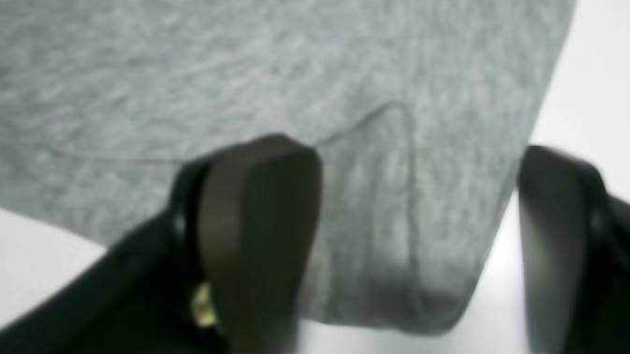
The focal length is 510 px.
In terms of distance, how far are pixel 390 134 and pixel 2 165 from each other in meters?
0.087

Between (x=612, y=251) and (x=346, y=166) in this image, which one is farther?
(x=346, y=166)

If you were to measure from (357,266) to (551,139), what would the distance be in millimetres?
55

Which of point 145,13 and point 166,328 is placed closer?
point 166,328

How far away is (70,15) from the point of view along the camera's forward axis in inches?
5.47

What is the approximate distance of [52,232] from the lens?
0.411 ft

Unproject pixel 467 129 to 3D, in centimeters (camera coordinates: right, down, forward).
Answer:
(3.3, -1.0, 10.8)

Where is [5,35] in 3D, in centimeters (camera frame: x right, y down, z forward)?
(-7.5, -3.5, 14.5)

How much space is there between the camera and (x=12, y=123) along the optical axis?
0.129 m

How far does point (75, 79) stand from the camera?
0.128 meters

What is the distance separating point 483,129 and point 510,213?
0.019m

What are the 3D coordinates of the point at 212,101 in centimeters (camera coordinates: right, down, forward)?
(-2.2, -1.7, 12.2)

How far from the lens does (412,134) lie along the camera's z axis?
108 mm

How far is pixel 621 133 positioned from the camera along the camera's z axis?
11.4cm

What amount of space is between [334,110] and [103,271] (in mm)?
57

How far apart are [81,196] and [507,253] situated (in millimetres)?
93

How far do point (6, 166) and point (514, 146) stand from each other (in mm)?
113

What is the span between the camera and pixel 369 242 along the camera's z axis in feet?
0.353

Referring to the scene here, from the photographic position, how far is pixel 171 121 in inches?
4.80

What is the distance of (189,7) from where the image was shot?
129 millimetres

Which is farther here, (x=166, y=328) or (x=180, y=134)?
(x=180, y=134)
